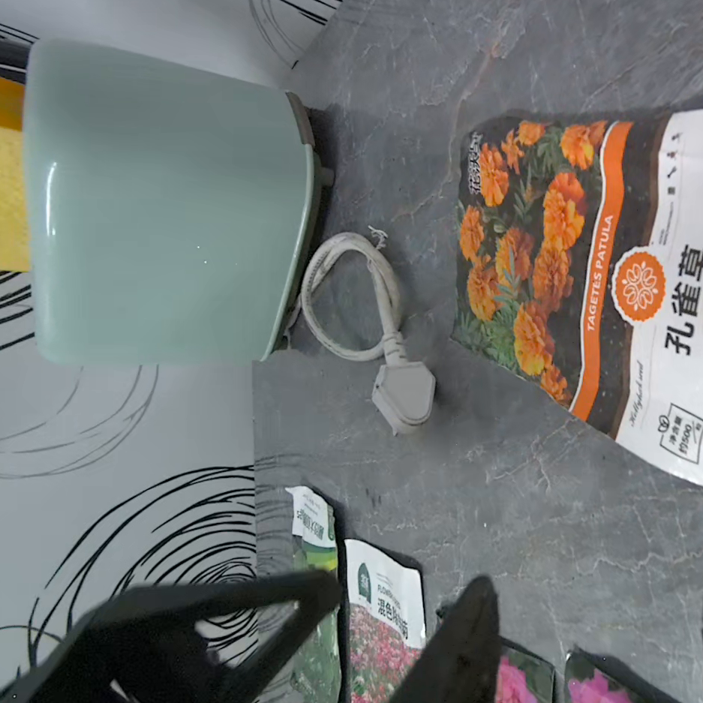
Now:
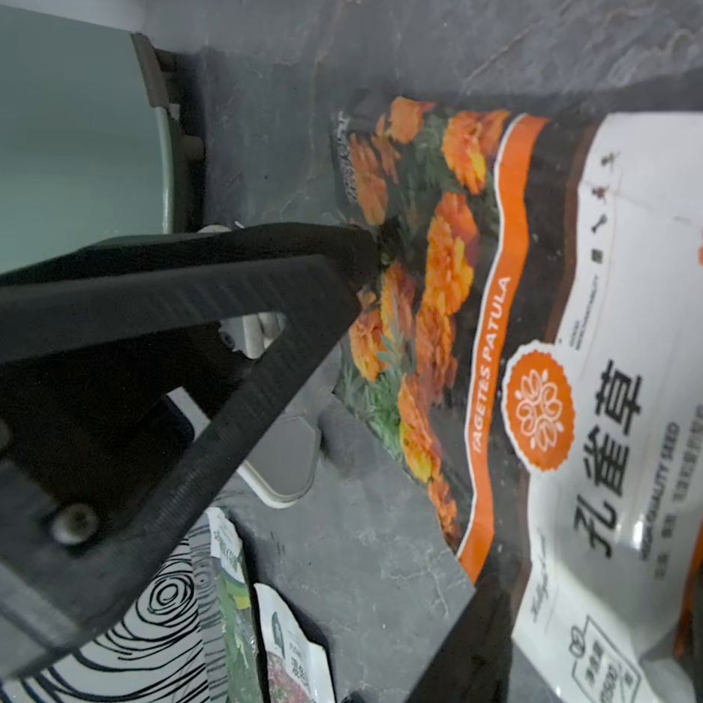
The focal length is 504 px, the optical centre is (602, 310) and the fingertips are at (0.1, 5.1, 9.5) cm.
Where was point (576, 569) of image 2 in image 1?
[665, 375]
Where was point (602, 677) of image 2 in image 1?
[681, 434]
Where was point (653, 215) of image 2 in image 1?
out of view
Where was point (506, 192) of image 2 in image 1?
[608, 165]
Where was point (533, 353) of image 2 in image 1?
[634, 254]
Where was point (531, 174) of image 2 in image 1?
[626, 151]
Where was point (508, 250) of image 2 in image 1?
[610, 199]
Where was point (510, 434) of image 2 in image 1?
[618, 308]
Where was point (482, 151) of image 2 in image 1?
[591, 143]
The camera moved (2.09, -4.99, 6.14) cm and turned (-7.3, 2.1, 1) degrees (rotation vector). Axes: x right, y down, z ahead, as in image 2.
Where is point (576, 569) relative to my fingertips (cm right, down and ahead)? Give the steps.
Match in image 1: (665, 375)
Lens distortion: small
With the camera's turn undone = (665, 375) rotated by (7.3, -2.1, -1) degrees = (646, 309)
Parallax in y = 309 - 569 = -260 px
Pixels from centre = 309 - 310 = -1 px
Depth = (focal length * move down - pixels from centre * move ahead) / parallax = (504 * (-4.99) - (-1) * 6.14) / (-260) = (-2514.96 - (-6.14)) / (-260) = -2508.82 / (-260) = 9.6 cm
Right of the camera ≈ -0.5 cm
Down from the camera ≈ 4.6 cm
Offset = (right, down, depth) - fingertips = (-0.5, 4.6, 9.6) - (0.1, 5.1, 9.5) = (-0.6, -0.5, 0.1) cm
Between the fingers? yes
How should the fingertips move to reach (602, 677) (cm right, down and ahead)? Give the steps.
Match in image 1: (681, 434)
Lens distortion: small
With the camera's turn undone = (681, 434) rotated by (7.3, -2.1, -1) degrees = (662, 366)
Parallax in y = 366 - 677 = -311 px
Pixels from centre = 366 - 310 = 56 px
Depth = (focal length * move down - pixels from centre * move ahead) / parallax = (504 * (-4.99) - 56 * 6.14) / (-311) = (-2514.96 - 343.84) / (-311) = -2858.8 / (-311) = 9.2 cm
Right of the camera ≈ 0.0 cm
Down from the camera ≈ 6.2 cm
Offset = (right, down, depth) - fingertips = (0.0, 6.2, 9.2) - (0.1, 5.1, 9.5) = (-0.1, 1.1, -0.3) cm
Between the fingers? yes
